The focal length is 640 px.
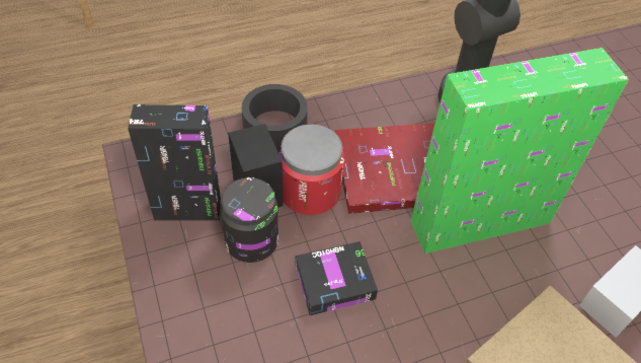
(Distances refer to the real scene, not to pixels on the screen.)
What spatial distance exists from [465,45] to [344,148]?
23.8 cm

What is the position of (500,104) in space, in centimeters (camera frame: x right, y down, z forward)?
(18.7, -7.9, 65.5)

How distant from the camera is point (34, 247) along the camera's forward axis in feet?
5.657

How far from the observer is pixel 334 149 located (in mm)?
841

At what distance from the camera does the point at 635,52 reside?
3.759ft

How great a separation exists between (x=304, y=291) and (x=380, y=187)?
0.194m

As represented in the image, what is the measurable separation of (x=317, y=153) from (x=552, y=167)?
0.974 feet

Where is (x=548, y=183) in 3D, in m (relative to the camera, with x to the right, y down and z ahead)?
(0.292, 0.002, 0.811)

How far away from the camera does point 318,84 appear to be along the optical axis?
2.145 m

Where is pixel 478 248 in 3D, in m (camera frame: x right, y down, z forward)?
(0.217, 0.092, 0.874)

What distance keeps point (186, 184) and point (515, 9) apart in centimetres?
51.7

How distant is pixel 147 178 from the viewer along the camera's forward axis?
81.3 centimetres

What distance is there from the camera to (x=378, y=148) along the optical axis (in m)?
0.953

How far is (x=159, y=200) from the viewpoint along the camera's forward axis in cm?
84.9

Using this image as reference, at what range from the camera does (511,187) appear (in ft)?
2.601

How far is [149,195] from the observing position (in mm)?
840
